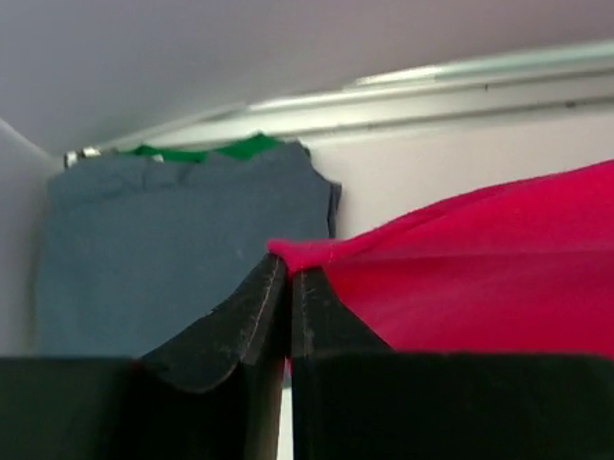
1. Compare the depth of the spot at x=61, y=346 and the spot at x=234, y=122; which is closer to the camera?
spot at x=61, y=346
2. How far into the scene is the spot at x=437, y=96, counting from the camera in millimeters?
524
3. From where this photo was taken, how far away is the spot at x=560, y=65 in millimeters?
509
